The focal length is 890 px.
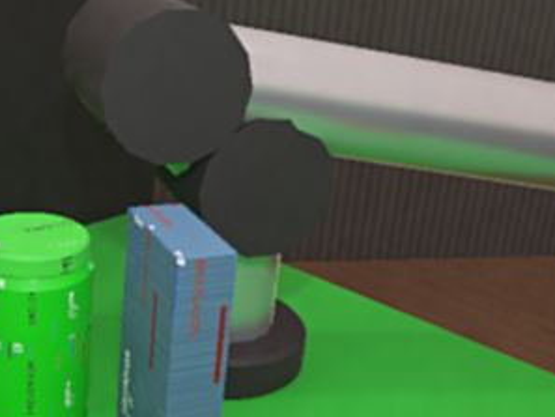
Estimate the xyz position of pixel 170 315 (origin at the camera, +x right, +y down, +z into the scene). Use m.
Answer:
(-0.060, 0.059, 0.494)

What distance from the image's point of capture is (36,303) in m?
0.517

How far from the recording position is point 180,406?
51.5 centimetres

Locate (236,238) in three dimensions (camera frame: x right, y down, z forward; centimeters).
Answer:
(-3.0, 2.1, 63.1)

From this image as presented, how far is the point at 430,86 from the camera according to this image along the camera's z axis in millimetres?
641

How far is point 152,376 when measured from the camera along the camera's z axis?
527 millimetres

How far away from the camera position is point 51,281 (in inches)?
20.48

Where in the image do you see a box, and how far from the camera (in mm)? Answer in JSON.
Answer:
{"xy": [172, 356], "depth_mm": 500}

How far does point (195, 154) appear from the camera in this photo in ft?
1.946

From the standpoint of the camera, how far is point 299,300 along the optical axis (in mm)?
847

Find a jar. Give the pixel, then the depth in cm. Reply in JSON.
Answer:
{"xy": [28, 341], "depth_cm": 52.4}

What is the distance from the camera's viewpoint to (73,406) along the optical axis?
562mm
